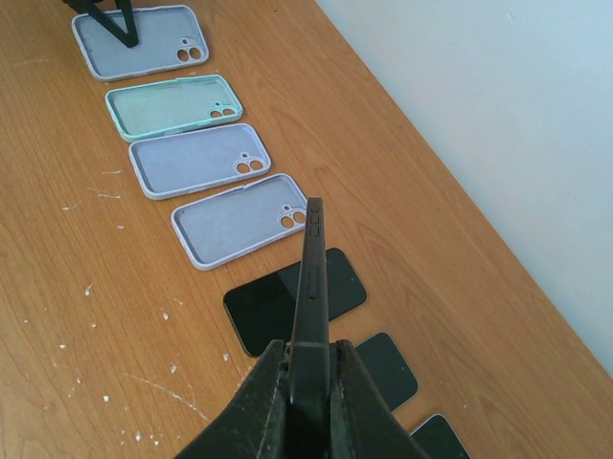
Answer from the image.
At what distance from the camera does pixel (247, 67) appear, in centimeters?
roughly 53.7cm
How do pixel (278, 34) and pixel (194, 113) compare, which is closer to the camera?
pixel (194, 113)
Tell me the distance from the viewpoint to pixel (601, 208). (in centimeters)
roughly 42.9cm
Distance of pixel (446, 381) from the lens, in centimeters?
roughly 40.8cm
